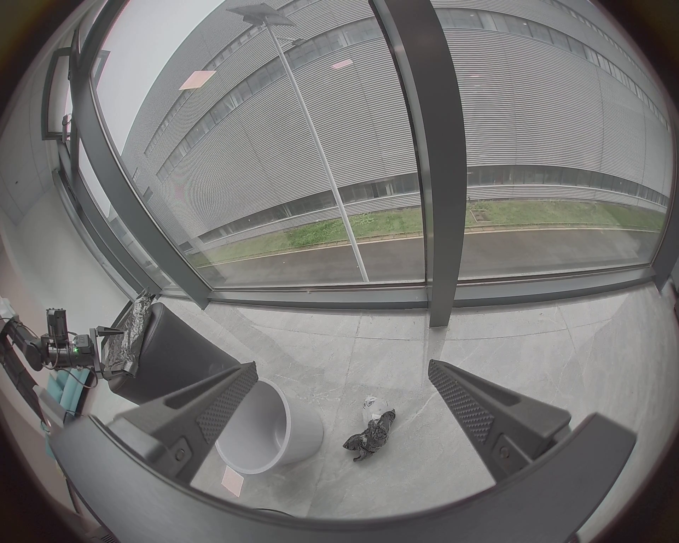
From where the picture was taken, the spot at pixel (260, 367) is about 67 centimeters away.
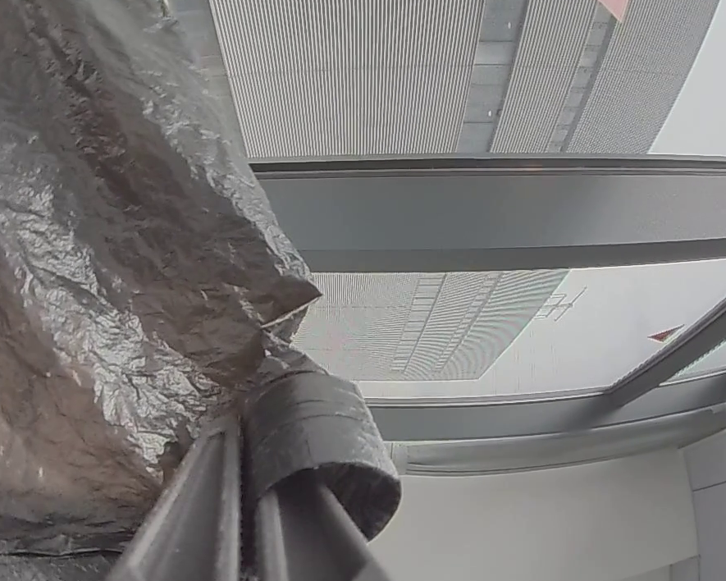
From where the picture was taken, the spot at pixel (478, 442) is about 224 centimeters away.
